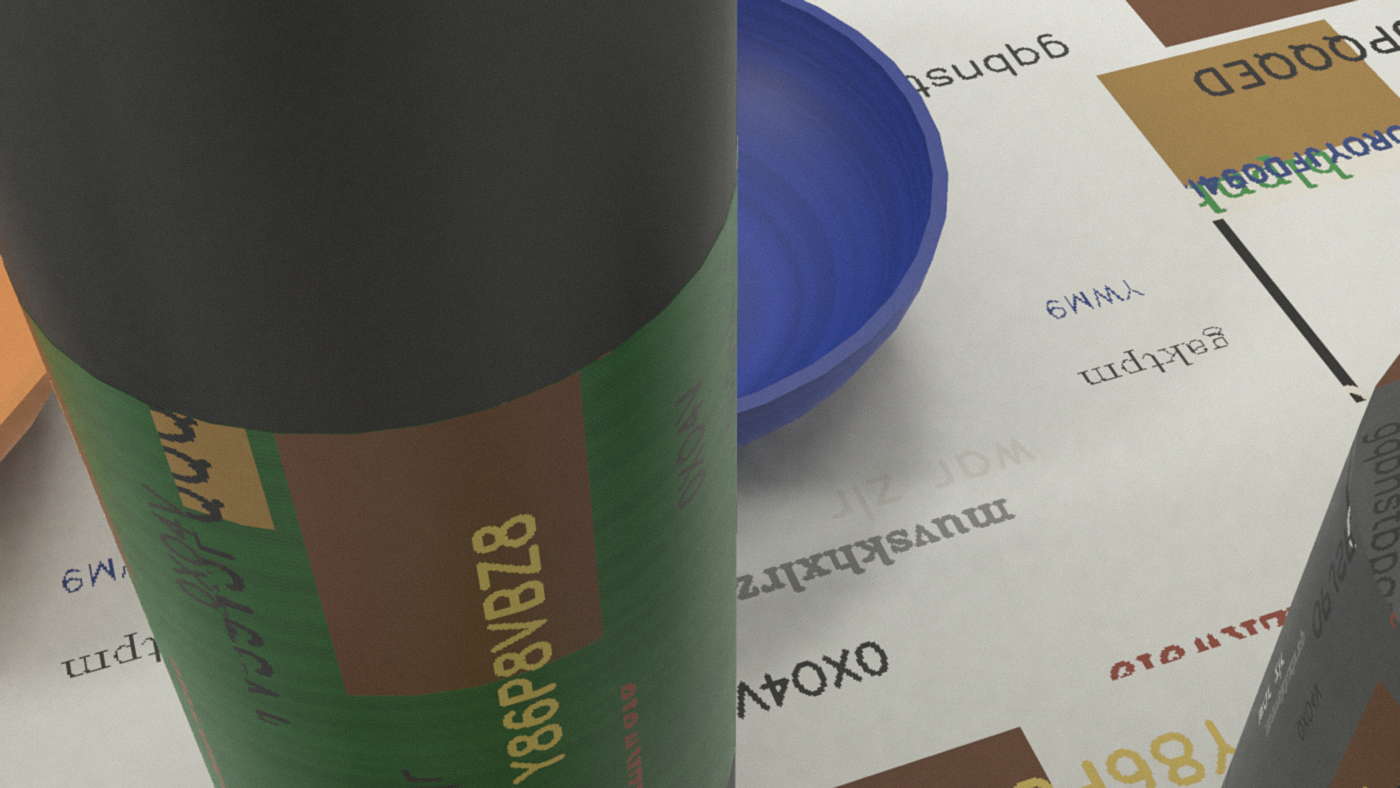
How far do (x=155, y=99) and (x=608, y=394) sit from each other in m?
0.05

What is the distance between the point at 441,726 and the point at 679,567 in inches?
1.25

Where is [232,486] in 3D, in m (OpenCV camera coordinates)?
(-0.044, 0.009, 0.177)

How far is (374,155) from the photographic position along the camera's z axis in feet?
0.48

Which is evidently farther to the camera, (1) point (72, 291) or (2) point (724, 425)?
(2) point (724, 425)

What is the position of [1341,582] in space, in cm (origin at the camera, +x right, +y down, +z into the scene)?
(6.7, 2.0, 19.4)

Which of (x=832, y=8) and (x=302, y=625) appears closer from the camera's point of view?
(x=302, y=625)

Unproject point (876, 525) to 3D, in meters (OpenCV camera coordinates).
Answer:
(0.033, 0.025, 0.351)

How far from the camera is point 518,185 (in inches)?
6.07

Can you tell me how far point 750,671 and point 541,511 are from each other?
0.15 meters

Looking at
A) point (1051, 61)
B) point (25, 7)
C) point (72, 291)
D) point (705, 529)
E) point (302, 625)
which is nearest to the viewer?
point (25, 7)

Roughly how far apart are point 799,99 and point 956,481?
0.09 m

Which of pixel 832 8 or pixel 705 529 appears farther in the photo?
pixel 832 8

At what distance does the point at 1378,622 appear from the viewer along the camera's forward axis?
0.607 ft

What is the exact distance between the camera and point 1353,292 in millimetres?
390

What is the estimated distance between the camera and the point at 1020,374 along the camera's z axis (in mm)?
376

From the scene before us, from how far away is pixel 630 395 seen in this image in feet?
0.60

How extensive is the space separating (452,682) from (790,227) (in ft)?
0.69

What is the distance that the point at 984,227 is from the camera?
40.5cm

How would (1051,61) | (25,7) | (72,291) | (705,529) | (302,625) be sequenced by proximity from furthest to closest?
(1051,61), (705,529), (302,625), (72,291), (25,7)

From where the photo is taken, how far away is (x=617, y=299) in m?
0.17

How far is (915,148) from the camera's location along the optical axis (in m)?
0.37

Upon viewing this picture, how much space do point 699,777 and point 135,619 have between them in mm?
135
